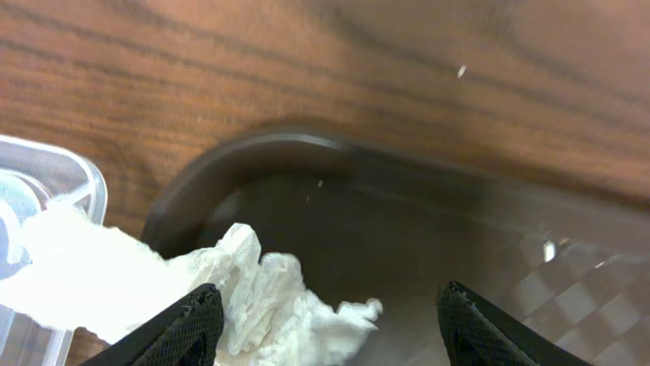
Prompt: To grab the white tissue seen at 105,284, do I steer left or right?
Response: left

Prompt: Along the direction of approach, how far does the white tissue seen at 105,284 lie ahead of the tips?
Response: 0.005 m

